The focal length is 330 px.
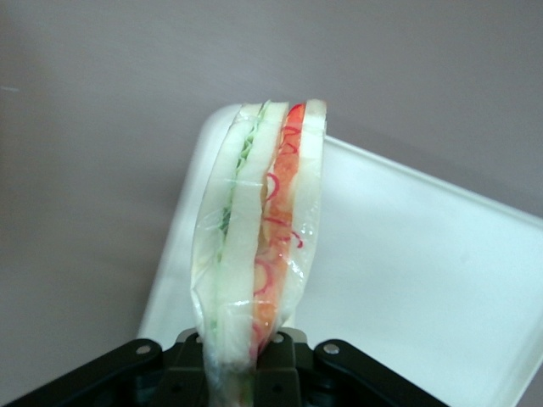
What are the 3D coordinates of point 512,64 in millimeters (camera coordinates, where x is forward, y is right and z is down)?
(272, 199, -120)

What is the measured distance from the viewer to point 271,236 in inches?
4.82

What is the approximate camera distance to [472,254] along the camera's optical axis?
1.006ft

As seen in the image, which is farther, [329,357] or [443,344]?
[443,344]

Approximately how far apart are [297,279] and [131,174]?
205 millimetres

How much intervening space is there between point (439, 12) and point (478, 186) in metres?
0.15

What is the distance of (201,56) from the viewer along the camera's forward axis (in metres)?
0.26

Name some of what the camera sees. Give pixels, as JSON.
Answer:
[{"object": "clear-wrapped sandwich", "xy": [259, 233]}]

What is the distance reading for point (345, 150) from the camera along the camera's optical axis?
0.28 m

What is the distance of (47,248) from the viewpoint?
11.18 inches

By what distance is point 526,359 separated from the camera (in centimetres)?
33.4

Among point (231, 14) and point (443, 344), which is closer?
point (231, 14)

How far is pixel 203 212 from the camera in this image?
0.421 ft

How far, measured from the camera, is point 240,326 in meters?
0.11

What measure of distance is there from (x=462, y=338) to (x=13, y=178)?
1.428 feet

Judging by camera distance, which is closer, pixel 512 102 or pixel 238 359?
pixel 238 359

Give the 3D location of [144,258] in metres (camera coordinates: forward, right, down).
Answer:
(0.290, -0.114, 0.044)

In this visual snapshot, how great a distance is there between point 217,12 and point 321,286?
24.5 centimetres
